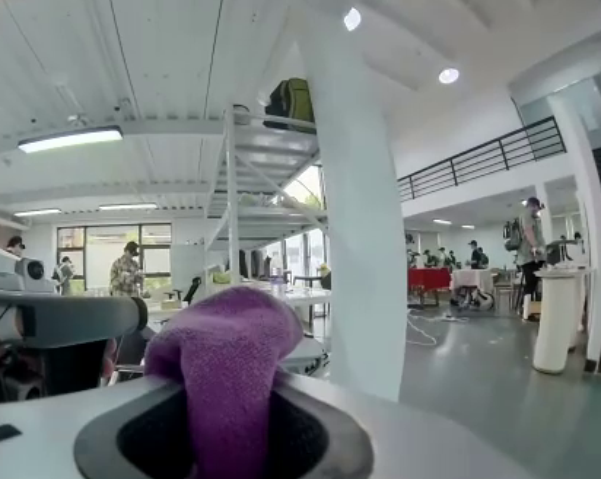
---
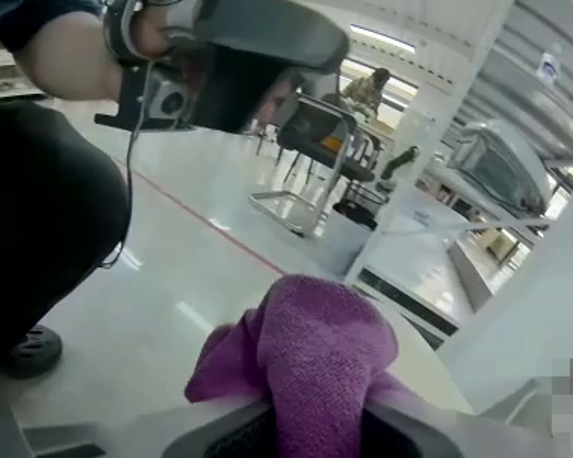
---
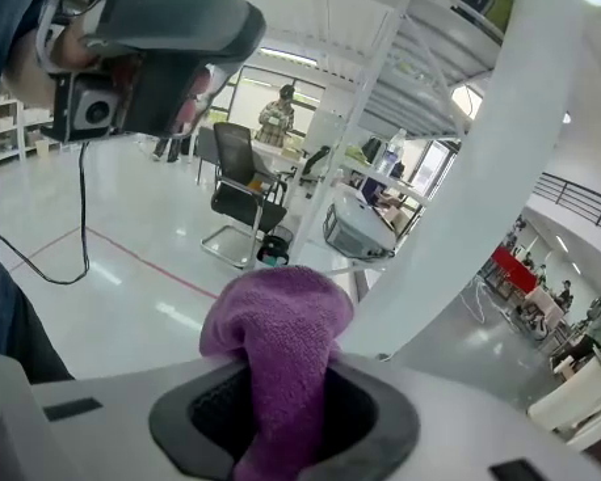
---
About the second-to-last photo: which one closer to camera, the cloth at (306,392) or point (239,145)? The cloth at (306,392).
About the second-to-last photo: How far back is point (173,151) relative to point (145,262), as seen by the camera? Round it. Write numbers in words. Four feet.
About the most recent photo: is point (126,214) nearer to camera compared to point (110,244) No.
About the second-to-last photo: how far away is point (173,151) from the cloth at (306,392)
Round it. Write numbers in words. Seven feet.
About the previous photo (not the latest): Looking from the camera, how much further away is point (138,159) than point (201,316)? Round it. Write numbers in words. Three feet.
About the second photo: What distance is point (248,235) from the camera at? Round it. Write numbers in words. Four feet.
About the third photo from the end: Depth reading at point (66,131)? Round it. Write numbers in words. Four feet.
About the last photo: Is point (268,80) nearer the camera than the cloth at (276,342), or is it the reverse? The cloth at (276,342).
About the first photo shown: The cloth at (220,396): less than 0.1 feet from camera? No.
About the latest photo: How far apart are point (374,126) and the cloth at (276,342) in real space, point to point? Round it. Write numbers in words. Seven feet.
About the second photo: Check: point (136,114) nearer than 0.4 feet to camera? No.
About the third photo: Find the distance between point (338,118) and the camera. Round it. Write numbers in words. Fifteen feet.
